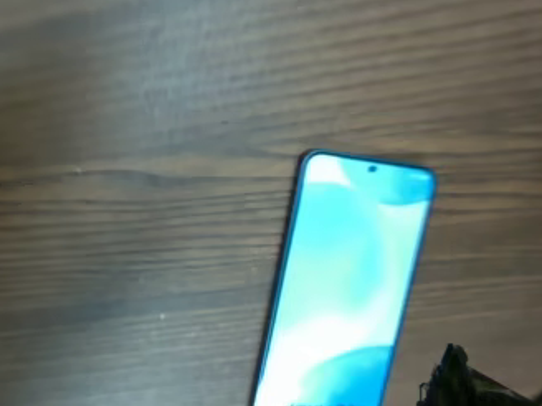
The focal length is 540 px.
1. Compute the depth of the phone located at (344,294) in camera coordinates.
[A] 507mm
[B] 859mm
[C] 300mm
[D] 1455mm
C
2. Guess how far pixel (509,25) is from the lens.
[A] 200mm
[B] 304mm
B
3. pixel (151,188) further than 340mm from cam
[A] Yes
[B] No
B
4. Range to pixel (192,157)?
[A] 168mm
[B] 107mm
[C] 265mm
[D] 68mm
C
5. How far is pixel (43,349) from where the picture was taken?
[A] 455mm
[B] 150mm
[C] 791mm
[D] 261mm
D
